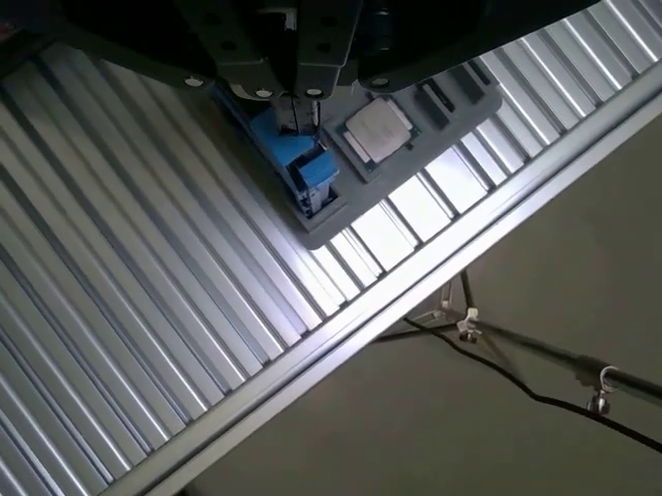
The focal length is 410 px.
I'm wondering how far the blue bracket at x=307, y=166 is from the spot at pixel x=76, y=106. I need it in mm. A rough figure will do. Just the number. 271
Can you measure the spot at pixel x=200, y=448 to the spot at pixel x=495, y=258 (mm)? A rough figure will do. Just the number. 995
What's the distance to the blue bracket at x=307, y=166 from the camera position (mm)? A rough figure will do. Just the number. 178
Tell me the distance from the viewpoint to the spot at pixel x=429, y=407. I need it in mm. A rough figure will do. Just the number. 1121
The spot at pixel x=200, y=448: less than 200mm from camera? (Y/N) N
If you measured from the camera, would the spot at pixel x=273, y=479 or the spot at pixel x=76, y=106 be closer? spot at pixel x=76, y=106
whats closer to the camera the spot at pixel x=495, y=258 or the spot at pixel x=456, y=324 spot at pixel x=456, y=324
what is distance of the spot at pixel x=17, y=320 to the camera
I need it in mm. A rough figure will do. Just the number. 332
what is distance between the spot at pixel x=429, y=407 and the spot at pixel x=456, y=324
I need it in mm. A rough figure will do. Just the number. 407
